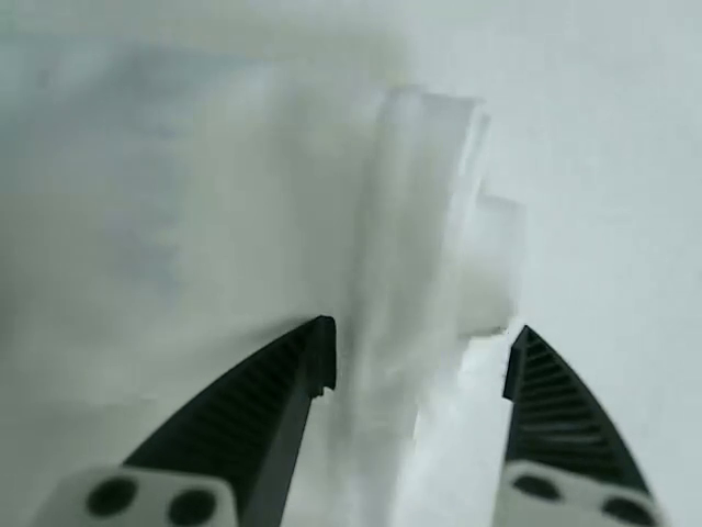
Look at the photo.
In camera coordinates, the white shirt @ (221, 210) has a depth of 147 mm.
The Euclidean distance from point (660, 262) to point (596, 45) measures 68 mm.
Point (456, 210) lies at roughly 145 mm from the camera.
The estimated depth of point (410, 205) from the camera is 143 mm.
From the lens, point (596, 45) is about 139 mm away.
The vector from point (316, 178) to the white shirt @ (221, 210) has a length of 31 mm.
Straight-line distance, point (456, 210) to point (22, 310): 136 mm.
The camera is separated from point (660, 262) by 153 mm.
